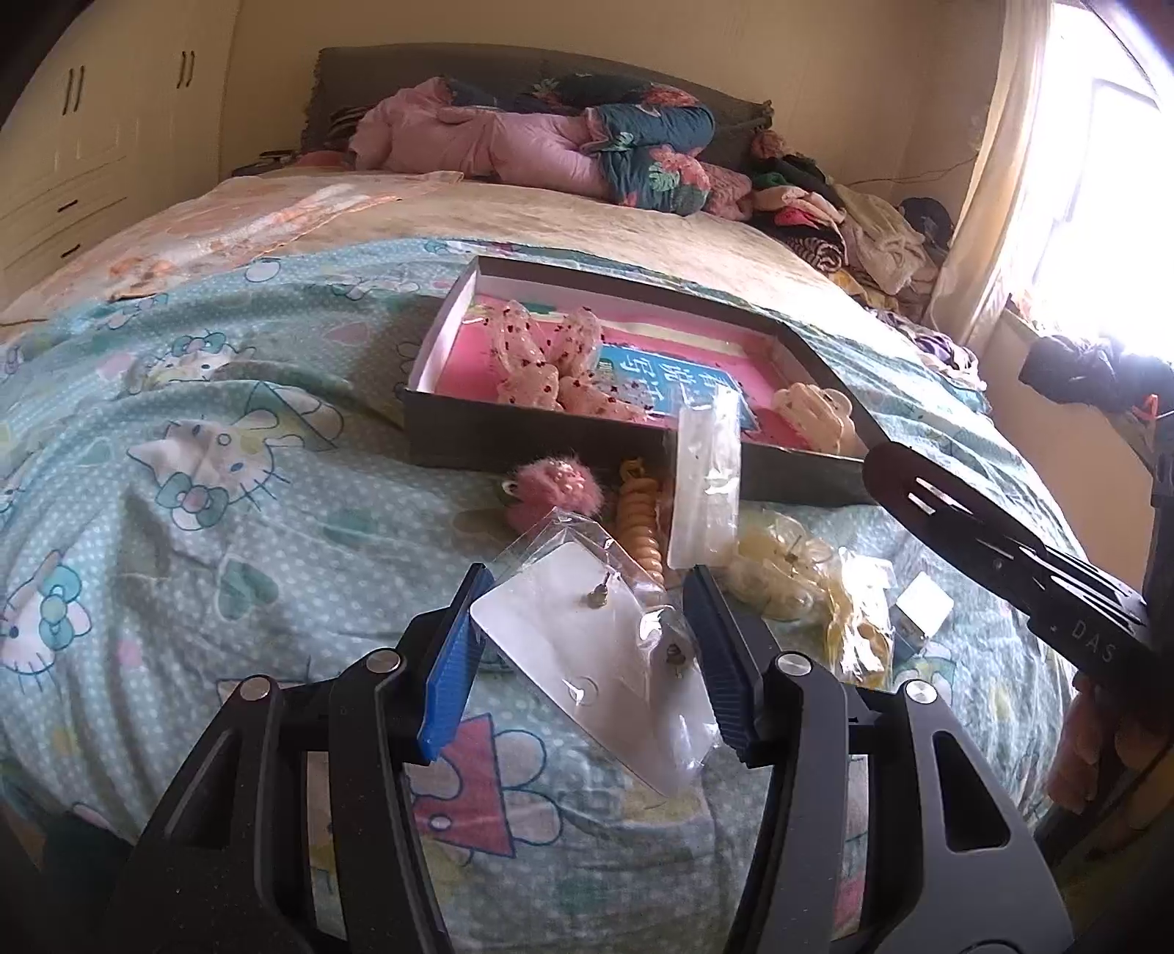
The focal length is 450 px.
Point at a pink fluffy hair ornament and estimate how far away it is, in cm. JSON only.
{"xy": [544, 485], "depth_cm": 17.3}
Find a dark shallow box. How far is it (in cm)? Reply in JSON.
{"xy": [450, 432], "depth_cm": 19.6}
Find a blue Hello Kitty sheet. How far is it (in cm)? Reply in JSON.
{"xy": [218, 508], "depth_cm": 15.0}
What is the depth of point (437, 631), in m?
0.09
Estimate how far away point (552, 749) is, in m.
0.13
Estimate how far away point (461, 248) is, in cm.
46.4
